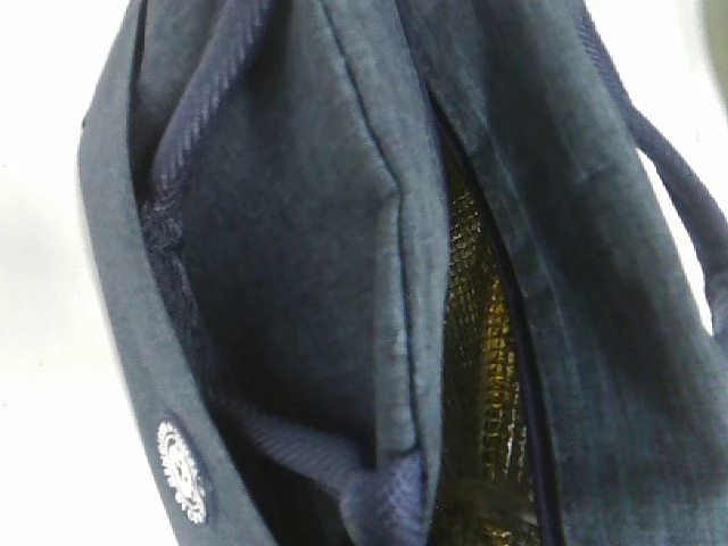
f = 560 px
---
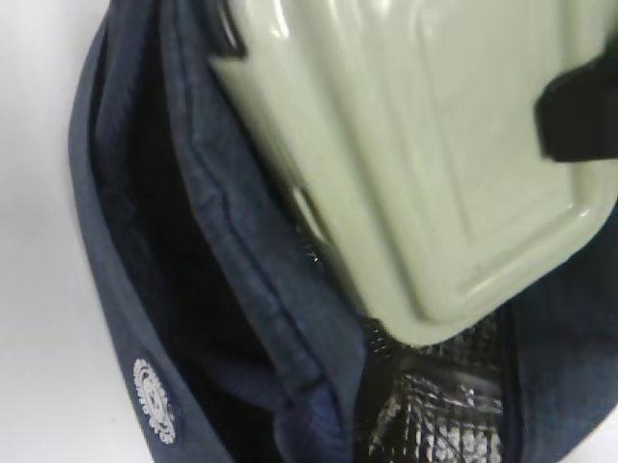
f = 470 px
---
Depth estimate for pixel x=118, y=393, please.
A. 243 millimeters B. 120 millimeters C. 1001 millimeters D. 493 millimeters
A
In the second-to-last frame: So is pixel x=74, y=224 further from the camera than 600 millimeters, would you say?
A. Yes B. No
B
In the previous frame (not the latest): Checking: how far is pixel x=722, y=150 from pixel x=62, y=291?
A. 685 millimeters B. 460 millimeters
B
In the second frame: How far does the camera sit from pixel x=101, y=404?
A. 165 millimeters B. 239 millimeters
B
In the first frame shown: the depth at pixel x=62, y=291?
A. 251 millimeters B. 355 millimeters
A
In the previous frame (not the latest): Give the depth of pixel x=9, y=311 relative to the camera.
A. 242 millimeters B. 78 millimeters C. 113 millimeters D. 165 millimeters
A
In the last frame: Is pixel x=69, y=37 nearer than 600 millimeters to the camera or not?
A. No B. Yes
B
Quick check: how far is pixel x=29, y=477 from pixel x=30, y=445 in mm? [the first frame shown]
12 millimeters.
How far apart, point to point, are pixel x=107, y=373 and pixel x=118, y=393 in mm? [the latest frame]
11 millimeters.
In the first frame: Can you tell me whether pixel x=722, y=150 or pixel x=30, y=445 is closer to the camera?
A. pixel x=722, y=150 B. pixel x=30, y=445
B
